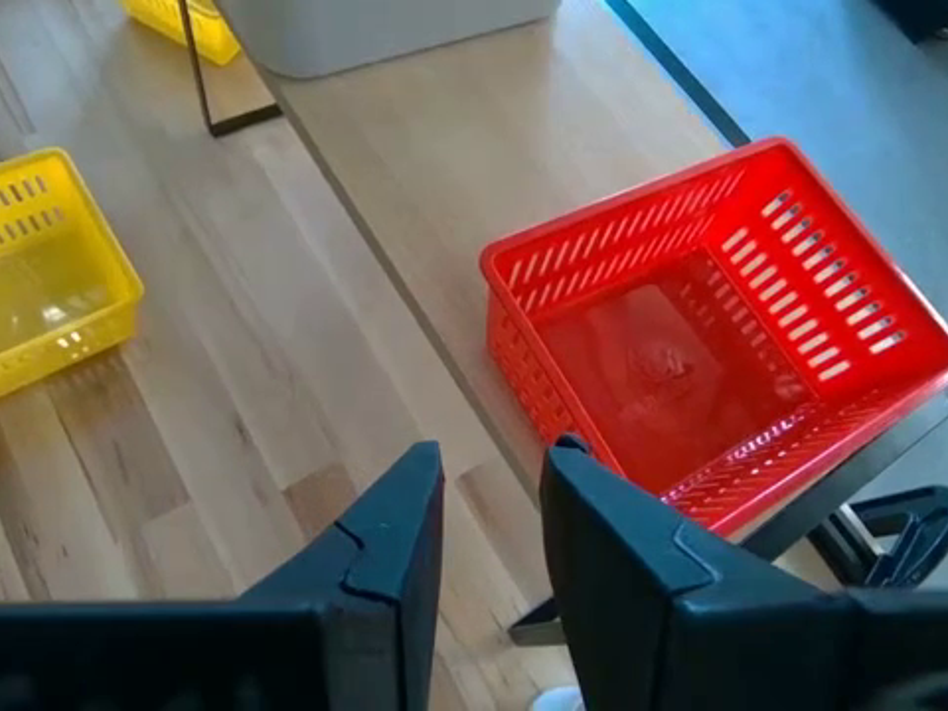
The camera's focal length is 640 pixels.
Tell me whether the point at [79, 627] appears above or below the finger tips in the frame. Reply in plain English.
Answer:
In the frame, the point at [79, 627] is below the finger tips.
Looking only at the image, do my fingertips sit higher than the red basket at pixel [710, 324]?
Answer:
No.
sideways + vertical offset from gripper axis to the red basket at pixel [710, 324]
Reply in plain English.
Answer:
In the tool frame, pointing the fingers straight at the red basket at pixel [710, 324] calls for a shift of 11.5 cm right and 3.3 cm down.
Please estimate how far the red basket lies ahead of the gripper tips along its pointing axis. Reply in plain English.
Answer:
Along the tool axis, the red basket sits beyond the tool tip by 18.2 cm.
